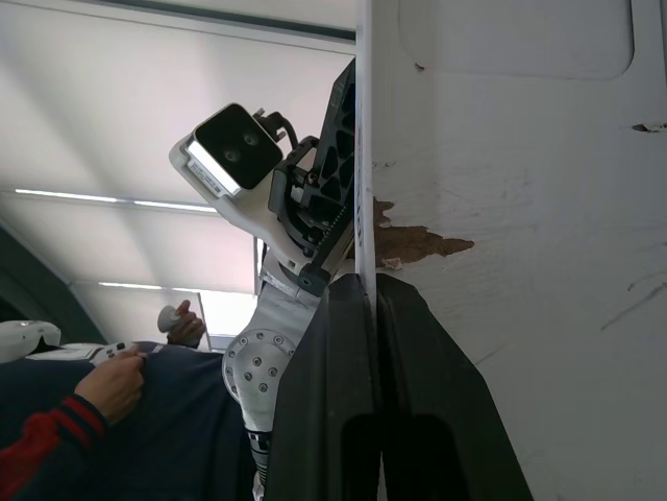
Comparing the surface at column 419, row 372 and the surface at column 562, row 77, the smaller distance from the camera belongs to the surface at column 419, row 372.
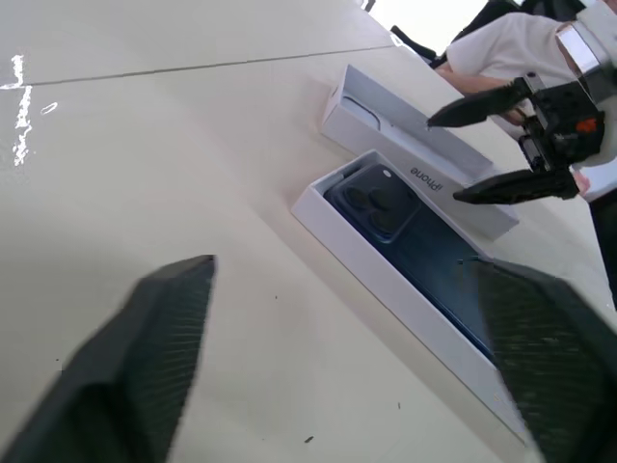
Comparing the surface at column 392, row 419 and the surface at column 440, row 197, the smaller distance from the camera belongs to the surface at column 392, row 419.
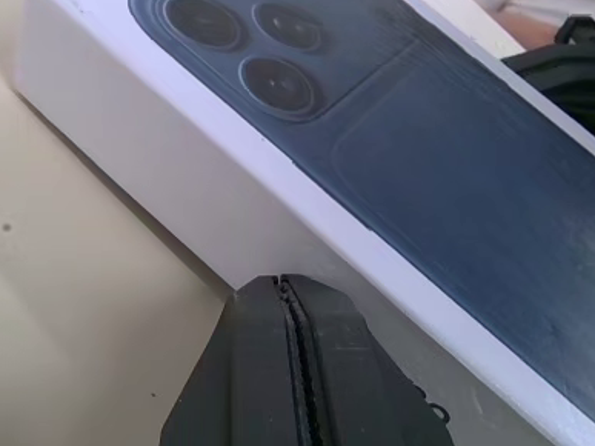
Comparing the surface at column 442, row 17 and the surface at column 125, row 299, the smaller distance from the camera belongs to the surface at column 125, row 299.
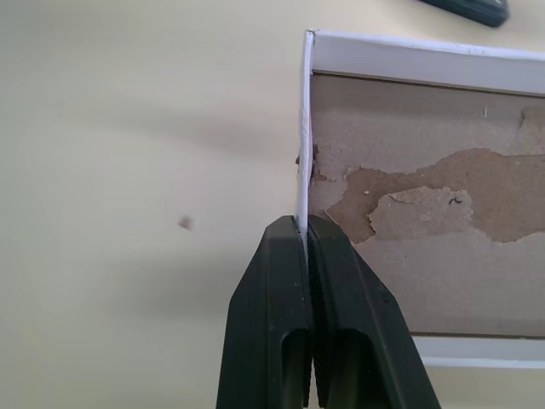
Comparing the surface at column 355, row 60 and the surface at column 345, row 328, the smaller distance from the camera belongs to the surface at column 345, row 328.
